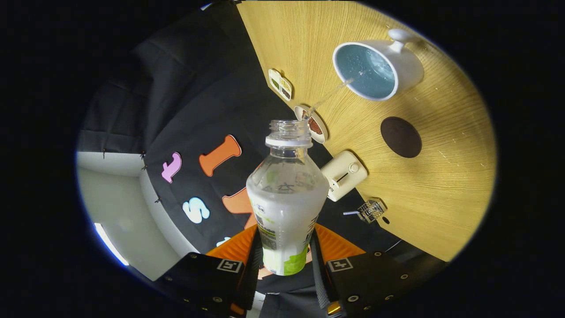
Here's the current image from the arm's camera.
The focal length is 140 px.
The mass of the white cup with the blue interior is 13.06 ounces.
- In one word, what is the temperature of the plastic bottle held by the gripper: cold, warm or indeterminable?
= Indeterminable
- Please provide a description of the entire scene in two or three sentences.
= A gripper with black and orange jaws holds an open, transparent plastic bottle with a whitish body and a green patch near its base. Behind it is a wooden surface bearing a white cup with a blue interior, a dark brown round item, a small wire container and several cream-coloured objects. To the left, colourful letter shapes lie on black fabric.
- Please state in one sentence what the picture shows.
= The picture shows a wide-angle view of a gripper holding a plastic bottle in front of a wooden surface with assorted household items and black fabric with colourful letter shapes.
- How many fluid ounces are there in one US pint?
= There are 16 US fluid ounces in one US pint.
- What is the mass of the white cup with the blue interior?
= The mass of the cup is 13.06 ounces.
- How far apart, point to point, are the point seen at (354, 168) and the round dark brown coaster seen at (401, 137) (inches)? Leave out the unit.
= 8.2
